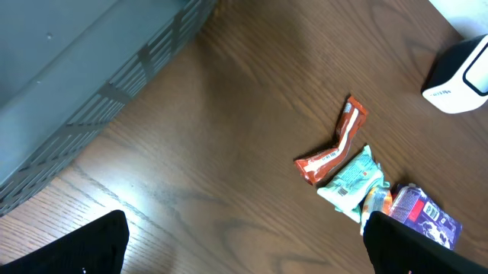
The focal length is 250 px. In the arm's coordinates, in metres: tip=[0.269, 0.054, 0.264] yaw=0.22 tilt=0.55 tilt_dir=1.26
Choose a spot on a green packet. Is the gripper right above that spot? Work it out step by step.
Green packet: at (360, 176)
Going straight down, the gripper lands at: (188, 162)
Gap right in the picture ≈ 0.277 m
Gap up in the picture ≈ -0.025 m
Picture right, in the arm's axes = (cos(yaw), sin(yaw)) = (cos(0.22), sin(0.22)) = (0.976, 0.218)
Picture up, in the arm's axes = (-sin(yaw), cos(yaw)) = (-0.218, 0.976)
Move = gap right × picture right + gap up × picture up = 0.277 × (0.976, 0.218) + (-0.025) × (-0.218, 0.976) = (0.276, 0.036) m
Goal = tip + move = (0.269, 0.054) + (0.276, 0.036) = (0.545, 0.090) m
Distance to move = √(0.276² + 0.036²) = 0.278 m
Lined up (within 0.02 m)? 0.278 ≥ 0.02, so no
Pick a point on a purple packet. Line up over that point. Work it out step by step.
Purple packet: at (415, 211)
Going straight down, the gripper lands at: (188, 162)
Gap right in the picture ≈ 0.365 m
Gap up in the picture ≈ -0.084 m
Picture right, in the arm's axes = (cos(yaw), sin(yaw)) = (cos(0.22), sin(0.22)) = (0.976, 0.218)
Picture up, in the arm's axes = (-sin(yaw), cos(yaw)) = (-0.218, 0.976)
Move = gap right × picture right + gap up × picture up = 0.365 × (0.976, 0.218) + (-0.084) × (-0.218, 0.976) = (0.375, -0.002) m
Goal = tip + move = (0.269, 0.054) + (0.375, -0.002) = (0.644, 0.052) m
Distance to move = √(0.375² + (-0.002)²) = 0.375 m
Already lined up (within 0.02 m)? 0.375 ≥ 0.02, so no
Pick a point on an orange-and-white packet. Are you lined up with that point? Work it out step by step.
Orange-and-white packet: at (316, 166)
Going straight down, the gripper lands at: (188, 162)
Gap right in the picture ≈ 0.196 m
Gap up in the picture ≈ -0.007 m
Picture right, in the arm's axes = (cos(yaw), sin(yaw)) = (cos(0.22), sin(0.22)) = (0.976, 0.218)
Picture up, in the arm's axes = (-sin(yaw), cos(yaw)) = (-0.218, 0.976)
Move = gap right × picture right + gap up × picture up = 0.196 × (0.976, 0.218) + (-0.007) × (-0.218, 0.976) = (0.193, 0.036) m
Goal = tip + move = (0.269, 0.054) + (0.193, 0.036) = (0.462, 0.090) m
Distance to move = √(0.193² + 0.036²) = 0.196 m
Lined up (within 0.02 m)? 0.196 ≥ 0.02, so no
